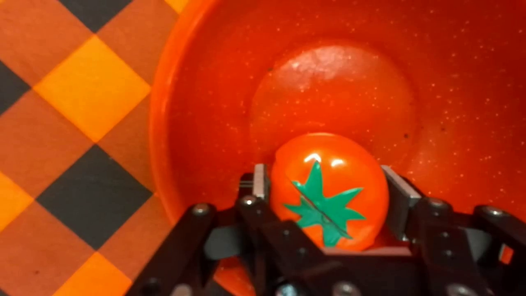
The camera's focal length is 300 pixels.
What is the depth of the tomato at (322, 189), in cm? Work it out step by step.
Physical size ≈ 5.6 cm
Opposite edges: (270, 184), (388, 196)
Size in the image = √((388 − 270)² + (196 − 184)²) = 119 px
Depth = focal length × physical size ÷ size in the image = 300 × 5.6 ÷ 119 = 14.1 cm
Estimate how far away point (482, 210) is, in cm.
11.6
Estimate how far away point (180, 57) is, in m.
0.117
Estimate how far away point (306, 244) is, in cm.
9.2
